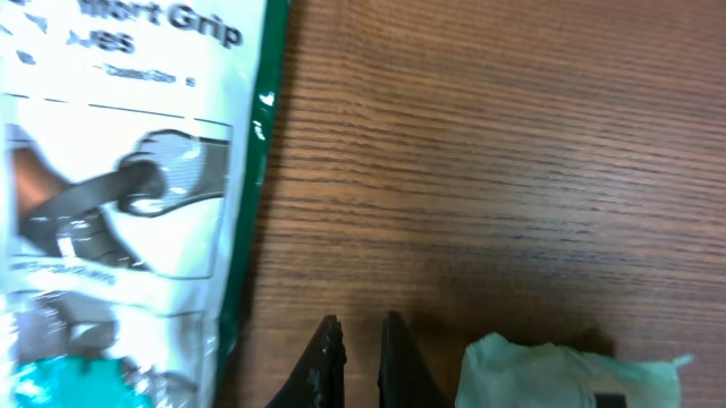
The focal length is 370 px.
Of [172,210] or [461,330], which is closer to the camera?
[172,210]

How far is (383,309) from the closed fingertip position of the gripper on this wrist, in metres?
0.02

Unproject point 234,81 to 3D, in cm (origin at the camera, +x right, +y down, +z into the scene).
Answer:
(-3.2, -3.0, 8.9)

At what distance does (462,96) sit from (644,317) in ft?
0.36

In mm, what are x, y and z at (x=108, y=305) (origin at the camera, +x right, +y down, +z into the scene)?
(-63, 25, 90)

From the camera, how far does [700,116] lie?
13.0 cm

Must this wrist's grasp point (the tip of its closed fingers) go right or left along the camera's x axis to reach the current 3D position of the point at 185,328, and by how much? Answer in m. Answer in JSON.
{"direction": "left", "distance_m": 0.044}

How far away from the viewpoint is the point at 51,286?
0.295 feet

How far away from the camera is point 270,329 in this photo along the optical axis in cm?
11.2

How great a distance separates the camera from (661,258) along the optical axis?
0.442ft

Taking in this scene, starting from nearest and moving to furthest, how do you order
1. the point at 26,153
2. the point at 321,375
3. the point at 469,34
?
the point at 321,375, the point at 26,153, the point at 469,34

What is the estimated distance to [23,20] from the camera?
8.0cm

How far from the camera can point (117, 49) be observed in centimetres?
8.3

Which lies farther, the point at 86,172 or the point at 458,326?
the point at 458,326

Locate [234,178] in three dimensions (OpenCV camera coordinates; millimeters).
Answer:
(-32, -7, 92)

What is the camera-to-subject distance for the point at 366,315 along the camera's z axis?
0.12 meters

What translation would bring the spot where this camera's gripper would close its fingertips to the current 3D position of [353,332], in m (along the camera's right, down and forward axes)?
(-0.002, 0.007, 0.022)

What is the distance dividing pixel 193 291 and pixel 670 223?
162mm

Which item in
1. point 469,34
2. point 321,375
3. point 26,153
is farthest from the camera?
point 469,34

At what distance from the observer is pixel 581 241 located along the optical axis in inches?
5.03

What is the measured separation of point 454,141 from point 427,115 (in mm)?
12

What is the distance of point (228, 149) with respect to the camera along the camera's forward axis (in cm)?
9.0

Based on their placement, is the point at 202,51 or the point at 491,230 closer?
the point at 202,51

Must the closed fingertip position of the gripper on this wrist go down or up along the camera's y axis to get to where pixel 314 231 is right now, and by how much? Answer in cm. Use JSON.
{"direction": "up", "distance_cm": 2.6}

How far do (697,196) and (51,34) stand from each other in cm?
20.3

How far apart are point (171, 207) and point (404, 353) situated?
0.208 ft

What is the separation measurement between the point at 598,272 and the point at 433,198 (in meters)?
0.07
